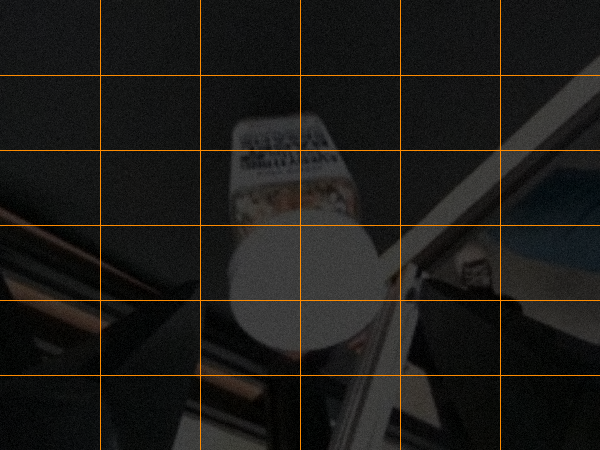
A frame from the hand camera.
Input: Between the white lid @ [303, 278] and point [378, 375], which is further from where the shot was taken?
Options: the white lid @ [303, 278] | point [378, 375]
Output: point [378, 375]
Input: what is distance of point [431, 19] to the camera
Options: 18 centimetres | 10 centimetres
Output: 18 centimetres
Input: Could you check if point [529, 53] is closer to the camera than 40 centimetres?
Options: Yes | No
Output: Yes
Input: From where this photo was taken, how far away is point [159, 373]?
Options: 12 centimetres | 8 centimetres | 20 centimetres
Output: 8 centimetres
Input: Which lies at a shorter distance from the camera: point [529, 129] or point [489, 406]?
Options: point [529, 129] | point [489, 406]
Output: point [489, 406]
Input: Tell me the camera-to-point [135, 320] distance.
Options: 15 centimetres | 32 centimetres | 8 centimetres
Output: 8 centimetres
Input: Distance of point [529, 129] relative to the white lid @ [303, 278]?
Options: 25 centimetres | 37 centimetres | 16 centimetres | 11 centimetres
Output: 16 centimetres
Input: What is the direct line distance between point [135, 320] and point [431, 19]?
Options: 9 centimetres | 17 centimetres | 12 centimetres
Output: 17 centimetres
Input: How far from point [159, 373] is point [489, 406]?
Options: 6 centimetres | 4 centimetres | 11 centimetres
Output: 6 centimetres
